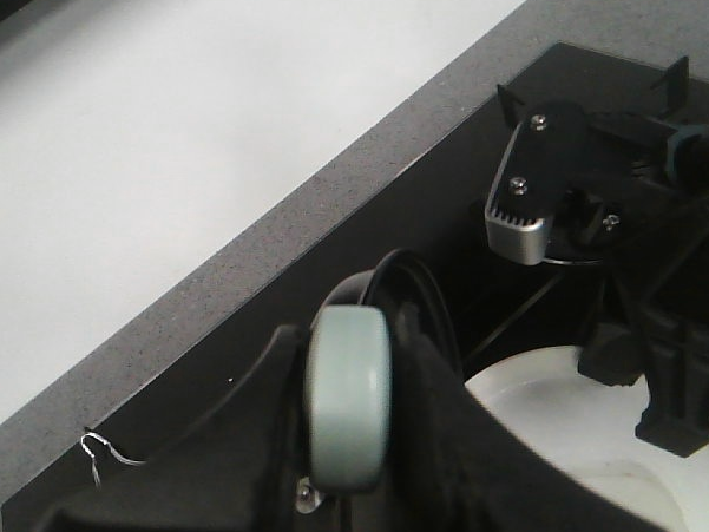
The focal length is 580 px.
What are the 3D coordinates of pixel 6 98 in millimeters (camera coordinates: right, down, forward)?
(-278, -134, 462)

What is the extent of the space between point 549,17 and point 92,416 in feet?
2.201

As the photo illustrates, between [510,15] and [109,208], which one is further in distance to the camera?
[510,15]

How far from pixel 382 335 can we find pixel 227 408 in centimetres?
3.4

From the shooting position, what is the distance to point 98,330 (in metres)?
0.622

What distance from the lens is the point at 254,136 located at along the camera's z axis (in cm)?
60.7

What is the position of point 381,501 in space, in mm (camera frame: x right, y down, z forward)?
(5, 43, 107)

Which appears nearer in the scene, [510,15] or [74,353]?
[74,353]

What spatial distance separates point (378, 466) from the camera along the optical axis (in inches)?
3.85

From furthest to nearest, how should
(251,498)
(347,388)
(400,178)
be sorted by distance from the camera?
(400,178) > (347,388) > (251,498)

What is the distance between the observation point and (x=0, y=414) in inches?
23.98

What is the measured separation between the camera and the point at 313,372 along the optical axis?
10.1 centimetres

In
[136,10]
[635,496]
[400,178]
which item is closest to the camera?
[635,496]

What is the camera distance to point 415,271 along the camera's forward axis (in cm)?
22.7

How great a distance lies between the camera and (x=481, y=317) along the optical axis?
454 mm

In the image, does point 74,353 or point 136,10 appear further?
point 74,353

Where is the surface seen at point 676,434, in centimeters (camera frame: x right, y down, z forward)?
(11.7, 6.1, 21.4)

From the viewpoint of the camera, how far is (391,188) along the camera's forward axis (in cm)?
60.6

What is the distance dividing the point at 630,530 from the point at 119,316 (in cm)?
63.4

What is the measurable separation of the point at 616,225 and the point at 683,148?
4.0 cm

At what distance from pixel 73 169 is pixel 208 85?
144mm

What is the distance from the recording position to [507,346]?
42.9cm

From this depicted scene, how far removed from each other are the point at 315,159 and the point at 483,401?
0.401m
